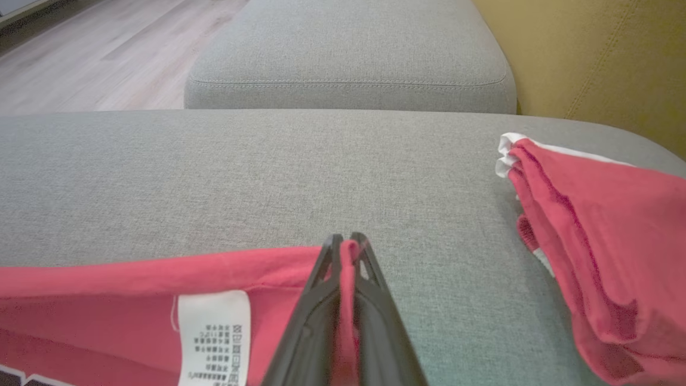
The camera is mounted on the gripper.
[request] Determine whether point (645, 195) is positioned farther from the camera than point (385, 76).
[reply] No.
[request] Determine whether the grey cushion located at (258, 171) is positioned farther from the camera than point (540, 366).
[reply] Yes.
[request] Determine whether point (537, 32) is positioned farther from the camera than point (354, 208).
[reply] Yes.
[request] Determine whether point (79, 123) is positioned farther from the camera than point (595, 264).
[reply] Yes.
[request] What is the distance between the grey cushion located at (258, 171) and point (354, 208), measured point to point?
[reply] Approximately 8.8 cm.
